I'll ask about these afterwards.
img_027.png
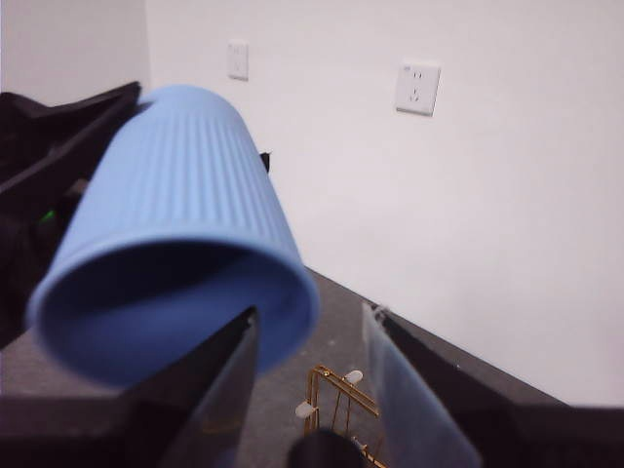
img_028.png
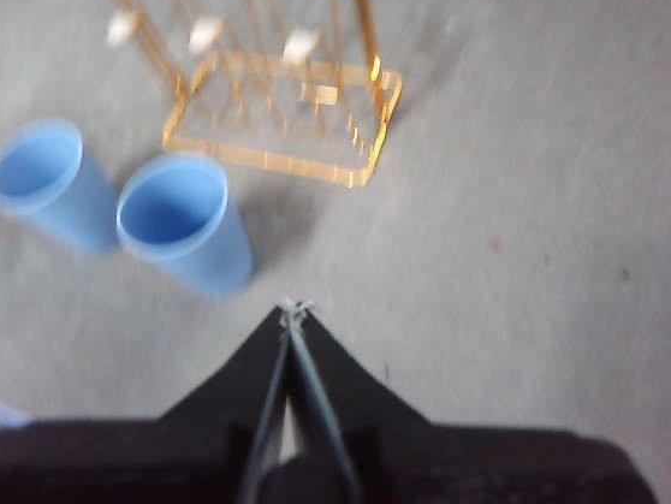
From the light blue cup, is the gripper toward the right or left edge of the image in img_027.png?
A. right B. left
A
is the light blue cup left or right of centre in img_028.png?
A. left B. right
A
